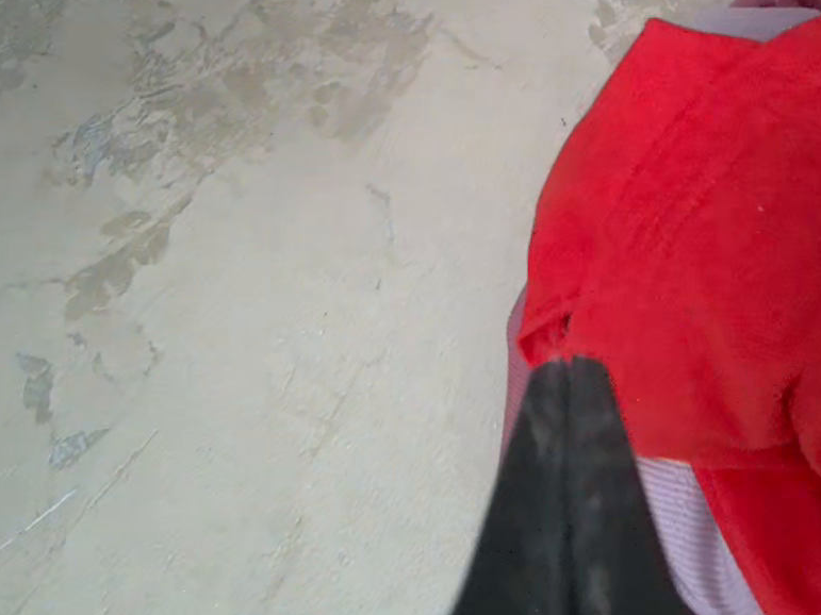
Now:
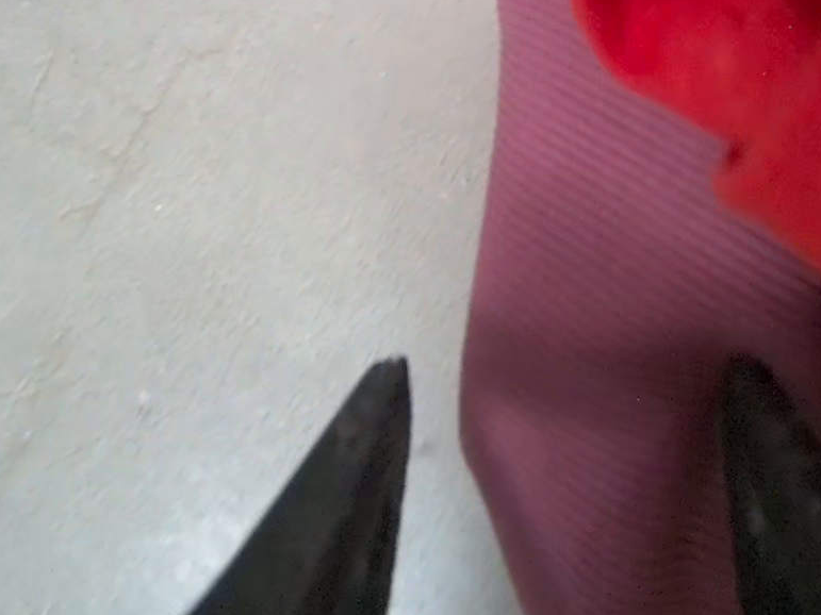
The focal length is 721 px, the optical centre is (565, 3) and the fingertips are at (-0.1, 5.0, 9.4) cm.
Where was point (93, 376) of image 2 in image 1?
[316, 540]
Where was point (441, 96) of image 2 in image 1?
[484, 380]
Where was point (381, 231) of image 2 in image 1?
[456, 453]
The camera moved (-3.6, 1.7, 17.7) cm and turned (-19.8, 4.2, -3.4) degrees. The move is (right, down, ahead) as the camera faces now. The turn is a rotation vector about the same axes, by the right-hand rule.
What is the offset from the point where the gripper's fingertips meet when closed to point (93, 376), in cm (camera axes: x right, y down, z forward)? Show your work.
Same point in image 1: (316, 540)
Lens distortion: small
With the camera's turn undone = (316, 540) rotated by (19.8, -4.2, 3.4) degrees = (280, 216)
Disparity in x = 280 - 93 = 187 px
Pixels from centre = 280 - 565 = -285 px
Depth = (focal length * move right - pixels from centre * move ahead) / disparity = (721 * (-3.6) - (-285) * 17.7) / 187 = (-2595.6 - (-5044.5)) / 187 = 2448.9 / 187 = 13.1 cm
Right of the camera ≈ -8.7 cm
Down from the camera ≈ 6.3 cm
Offset = (right, down, depth) - fingertips = (-8.7, 6.3, 13.1) - (-0.1, 5.0, 9.4) = (-8.6, 1.3, 3.7) cm
If I closed now, would that point be between the fingertips? no
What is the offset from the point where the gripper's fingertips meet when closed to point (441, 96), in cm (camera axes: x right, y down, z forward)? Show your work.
Same point in image 1: (484, 380)
Lens distortion: small
With the camera's turn undone = (484, 380) rotated by (19.8, -4.2, 3.4) degrees = (428, 98)
Disparity in x = 428 - 441 = -13 px
Pixels from centre = 428 - 565 = -137 px
Depth = (focal length * move right - pixels from centre * move ahead) / disparity = (721 * (-3.6) - (-137) * 17.7) / (-13) = (-2595.6 - (-2424.9)) / (-13) = -170.7 / (-13) = 13.1 cm
Right of the camera = (x - centre x) * depth / focal length = (441 - 565) * 13.1 / 721 = -2.3 cm
Down from the camera = (y - centre y) * depth / focal length = (96 - 3) * 13.1 / 721 = 1.7 cm
Offset = (right, down, depth) - fingertips = (-2.3, 1.7, 13.1) - (-0.1, 5.0, 9.4) = (-2.2, -3.3, 3.7) cm
If I closed now, would that point be between the fingertips? no
